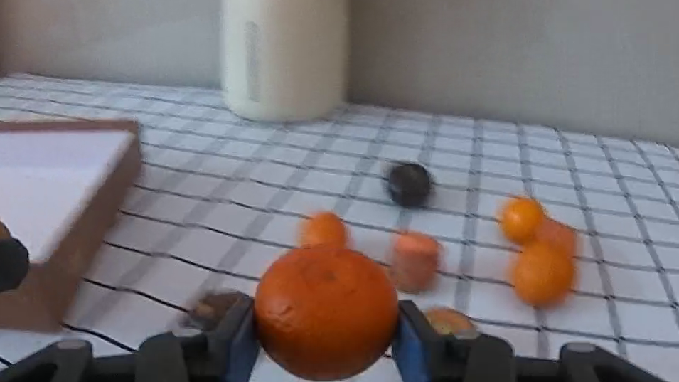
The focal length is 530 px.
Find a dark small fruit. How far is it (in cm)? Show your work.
Pixel: (409, 182)
Endpoints: (387, 184), (432, 184)
Span in the image = 432 - 387 = 45 px
Real span ≈ 3.4 cm
Depth = focal length × real span / span in the image = 530 × 3.4 / 45 = 40.0 cm
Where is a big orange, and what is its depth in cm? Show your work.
Pixel: (325, 307)
Endpoints: (254, 313), (397, 313)
Span in the image = 397 - 254 = 143 px
Real span ≈ 3.5 cm
Depth = focal length × real span / span in the image = 530 × 3.5 / 143 = 13.0 cm
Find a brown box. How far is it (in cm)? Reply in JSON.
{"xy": [57, 179], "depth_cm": 40.7}
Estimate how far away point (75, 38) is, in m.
0.705
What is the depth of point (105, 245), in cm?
33.0
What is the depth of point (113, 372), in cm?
8.7
